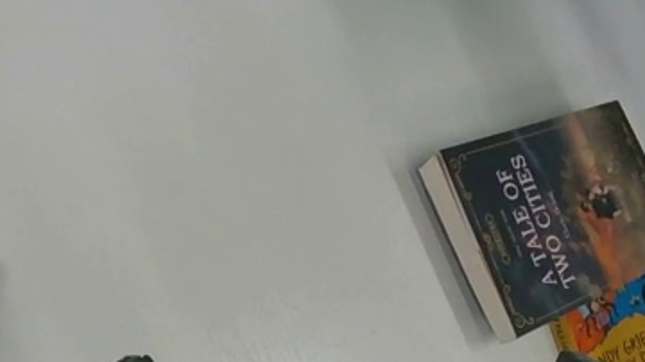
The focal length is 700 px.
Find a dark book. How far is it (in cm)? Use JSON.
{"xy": [550, 208], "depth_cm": 54.1}
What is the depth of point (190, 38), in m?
0.48
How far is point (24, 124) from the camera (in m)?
0.42
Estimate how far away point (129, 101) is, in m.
0.45
